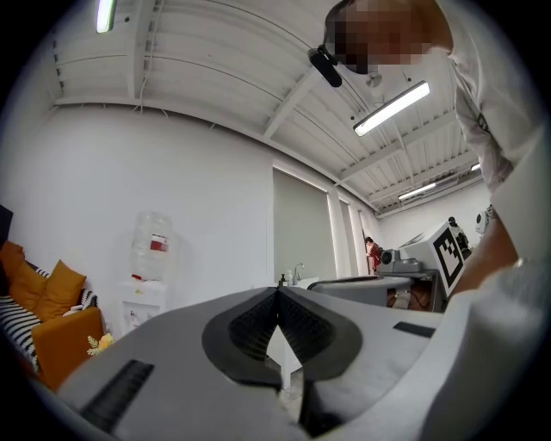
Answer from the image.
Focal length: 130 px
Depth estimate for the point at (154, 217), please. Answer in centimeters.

About 71.6 centimeters

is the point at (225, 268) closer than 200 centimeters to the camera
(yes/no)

Yes

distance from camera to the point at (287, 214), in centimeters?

About 192.3 centimeters

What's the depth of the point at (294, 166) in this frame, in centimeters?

About 224.0 centimeters

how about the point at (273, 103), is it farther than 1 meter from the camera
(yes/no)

Yes

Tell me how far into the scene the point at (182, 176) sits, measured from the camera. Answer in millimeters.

About 1149 millimeters

